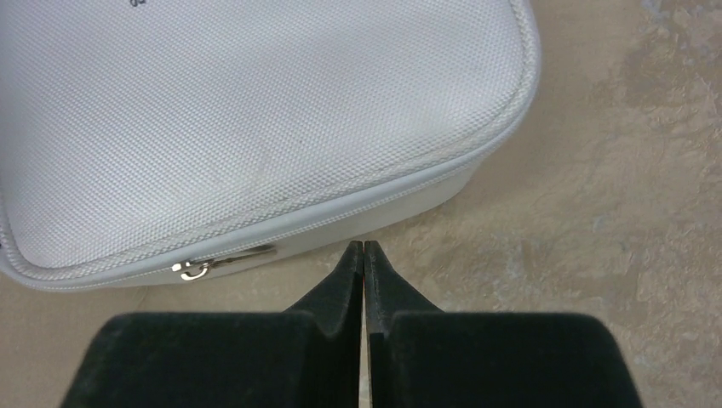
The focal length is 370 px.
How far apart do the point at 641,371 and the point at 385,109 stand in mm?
198

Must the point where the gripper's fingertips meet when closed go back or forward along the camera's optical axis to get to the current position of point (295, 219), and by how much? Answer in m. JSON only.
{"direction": "back", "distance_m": 0.024}

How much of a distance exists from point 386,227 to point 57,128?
0.518ft

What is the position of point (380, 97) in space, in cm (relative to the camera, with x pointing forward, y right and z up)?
(12.9, 0.4, 3.9)

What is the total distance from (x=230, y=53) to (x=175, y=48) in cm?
2.3

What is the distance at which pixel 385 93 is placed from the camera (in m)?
0.128

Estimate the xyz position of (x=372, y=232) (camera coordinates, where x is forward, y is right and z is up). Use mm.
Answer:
(218, 3, -13)

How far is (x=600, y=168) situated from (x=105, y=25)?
0.835ft

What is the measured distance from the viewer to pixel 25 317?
0.228 m

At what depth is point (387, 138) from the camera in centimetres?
12.6

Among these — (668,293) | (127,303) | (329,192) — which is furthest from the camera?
(127,303)

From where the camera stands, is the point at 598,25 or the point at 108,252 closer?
the point at 108,252

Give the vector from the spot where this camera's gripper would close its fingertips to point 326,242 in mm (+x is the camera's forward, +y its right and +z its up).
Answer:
(65, -22, -4)

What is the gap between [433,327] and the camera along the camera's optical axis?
0.111ft

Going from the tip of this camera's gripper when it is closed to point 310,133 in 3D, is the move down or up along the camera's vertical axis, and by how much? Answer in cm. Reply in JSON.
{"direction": "up", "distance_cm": 4.2}

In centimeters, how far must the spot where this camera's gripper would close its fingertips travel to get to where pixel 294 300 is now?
8.7

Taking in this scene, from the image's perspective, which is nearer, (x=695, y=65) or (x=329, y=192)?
(x=329, y=192)

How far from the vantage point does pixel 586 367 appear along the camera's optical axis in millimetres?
32

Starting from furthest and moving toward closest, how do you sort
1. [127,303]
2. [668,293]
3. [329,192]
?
1. [127,303]
2. [668,293]
3. [329,192]

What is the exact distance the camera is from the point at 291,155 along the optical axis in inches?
5.03

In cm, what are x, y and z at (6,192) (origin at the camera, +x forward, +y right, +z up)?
(14.0, -13.9, 0.7)

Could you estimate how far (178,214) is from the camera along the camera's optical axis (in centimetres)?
12.9

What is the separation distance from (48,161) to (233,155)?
0.248ft

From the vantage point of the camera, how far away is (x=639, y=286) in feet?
0.662

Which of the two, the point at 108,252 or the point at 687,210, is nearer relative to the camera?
the point at 108,252

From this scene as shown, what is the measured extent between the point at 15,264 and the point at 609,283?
27.4 centimetres

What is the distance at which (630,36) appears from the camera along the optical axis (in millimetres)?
222
